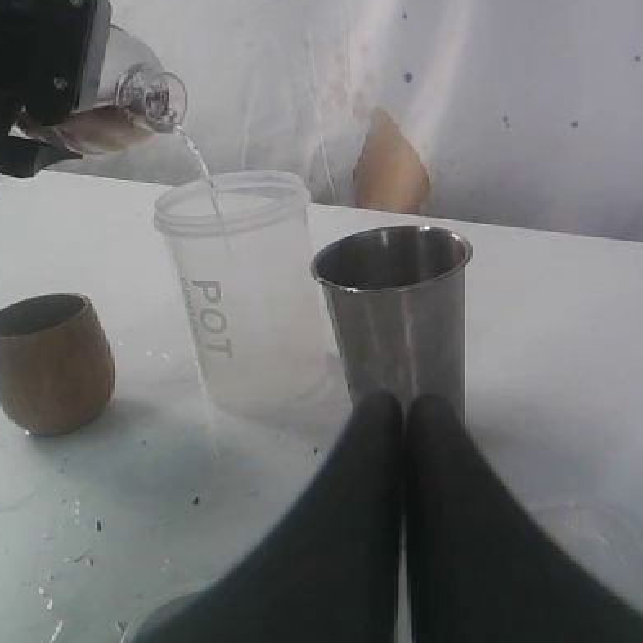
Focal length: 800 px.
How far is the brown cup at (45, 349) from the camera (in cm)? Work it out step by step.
True span ≈ 9.4 cm
Edges: (29, 300), (72, 431)
Apparent span = √((72 - 29)² + (431 - 300)²) = 138 px
Distance = focal length × true span / apparent span = 800 × 9.4 / 138 = 54.5 cm
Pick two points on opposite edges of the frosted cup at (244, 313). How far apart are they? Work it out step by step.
True span ≈ 16.7 cm
Edges: (228, 173), (256, 411)
Apparent span = √((256 - 228)² + (411 - 173)²) = 240 px
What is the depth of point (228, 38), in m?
1.006
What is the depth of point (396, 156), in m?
0.944
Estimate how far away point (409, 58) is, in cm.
89.1
